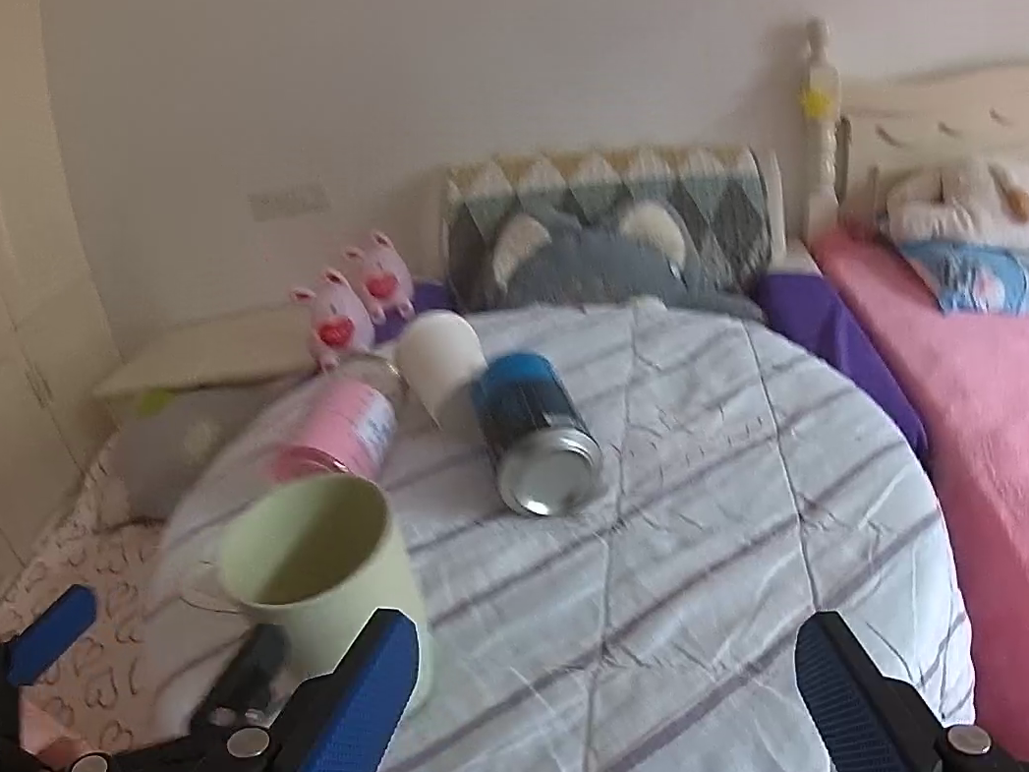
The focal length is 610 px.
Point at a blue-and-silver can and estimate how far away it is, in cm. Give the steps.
Location: (546, 457)
Edge pixels: (488, 448), (582, 419)
Size in the image = sqrt((582 - 488)^2 + (448 - 419)^2) = 98 px
Real size ≈ 5.9 cm
Distance = focal length * real size / size in the image = 610 * 5.9 / 98 = 36.7 cm
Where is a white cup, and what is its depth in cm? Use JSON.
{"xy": [437, 351], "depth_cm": 45.0}
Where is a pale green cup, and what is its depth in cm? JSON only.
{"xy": [312, 560], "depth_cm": 24.9}
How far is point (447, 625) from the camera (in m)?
0.304
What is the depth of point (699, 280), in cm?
110.2
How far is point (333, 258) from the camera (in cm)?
144.3
